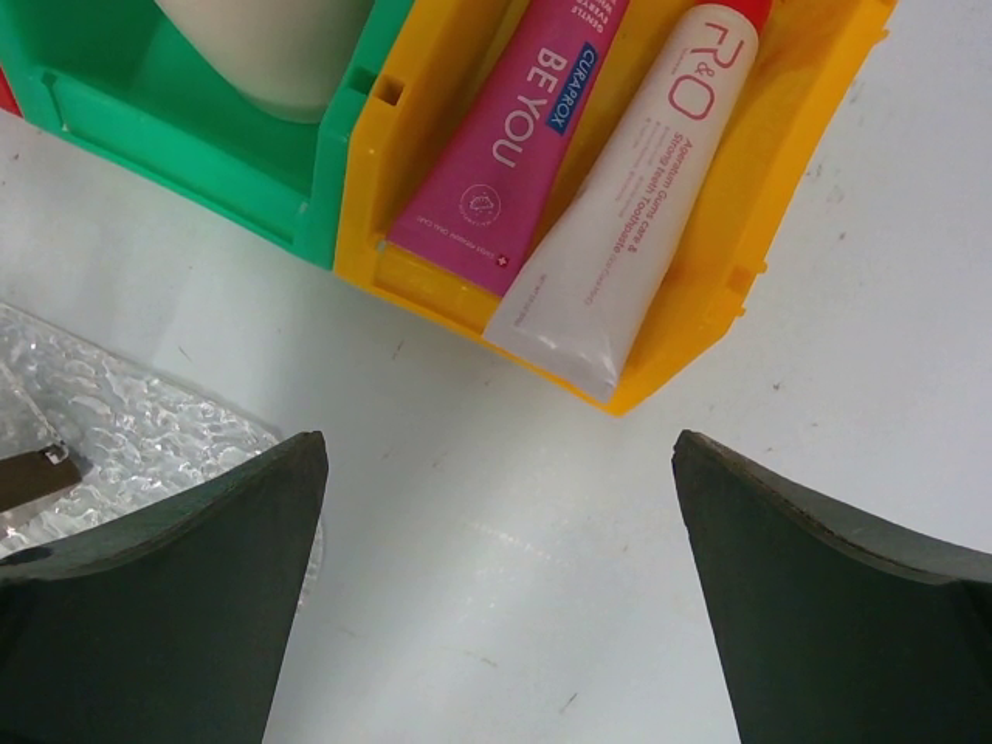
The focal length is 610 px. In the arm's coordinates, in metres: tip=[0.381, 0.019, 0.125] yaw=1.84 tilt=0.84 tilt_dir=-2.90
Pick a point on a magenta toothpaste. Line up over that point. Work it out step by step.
Magenta toothpaste: pixel (512, 140)
Where the gripper would land: (495, 403)
Offset right in the picture ≈ 0.007 m
Offset up in the picture ≈ 0.092 m
Picture right, in the arm's axes = (cos(yaw), sin(yaw)) = (cos(1.84), sin(1.84)) = (-0.266, 0.964)
Picture up, in the arm's axes = (-sin(yaw), cos(yaw)) = (-0.964, -0.266)
Move = offset right * picture right + offset up * picture up = 0.007 * (-0.266, 0.964) + 0.092 * (-0.964, -0.266) = (-0.091, -0.018) m
Goal = tip + move = (0.381, 0.019) + (-0.091, -0.018) = (0.290, 0.001) m
Length of the move = sqrt((-0.091)^2 + (-0.018)^2) = 0.093 m
Lined up to begin with (within 0.02 m)? 0.093 >= 0.02, so no
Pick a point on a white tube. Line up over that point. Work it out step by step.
White tube: pixel (634, 200)
Where the gripper would land: (495, 403)
Offset right in the picture ≈ 0.047 m
Offset up in the picture ≈ 0.071 m
Picture right, in the arm's axes = (cos(yaw), sin(yaw)) = (cos(1.84), sin(1.84)) = (-0.266, 0.964)
Picture up, in the arm's axes = (-sin(yaw), cos(yaw)) = (-0.964, -0.266)
Move = offset right * picture right + offset up * picture up = 0.047 * (-0.266, 0.964) + 0.071 * (-0.964, -0.266) = (-0.081, 0.026) m
Goal = tip + move = (0.381, 0.019) + (-0.081, 0.026) = (0.300, 0.045) m
Length of the move = sqrt((-0.081)^2 + 0.026^2) = 0.085 m
Lined up to begin with (within 0.02 m)? 0.085 >= 0.02, so no
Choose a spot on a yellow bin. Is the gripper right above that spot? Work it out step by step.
Yellow bin: pixel (774, 186)
Where the gripper would land: (495, 403)
Offset right in the picture ≈ 0.080 m
Offset up in the picture ≈ 0.069 m
Picture right, in the arm's axes = (cos(yaw), sin(yaw)) = (cos(1.84), sin(1.84)) = (-0.266, 0.964)
Picture up, in the arm's axes = (-sin(yaw), cos(yaw)) = (-0.964, -0.266)
Move = offset right * picture right + offset up * picture up = 0.080 * (-0.266, 0.964) + 0.069 * (-0.964, -0.266) = (-0.088, 0.059) m
Goal = tip + move = (0.381, 0.019) + (-0.088, 0.059) = (0.293, 0.078) m
Length of the move = sqrt((-0.088)^2 + 0.059^2) = 0.106 m
Lined up (within 0.02 m)? 0.106 >= 0.02, so no
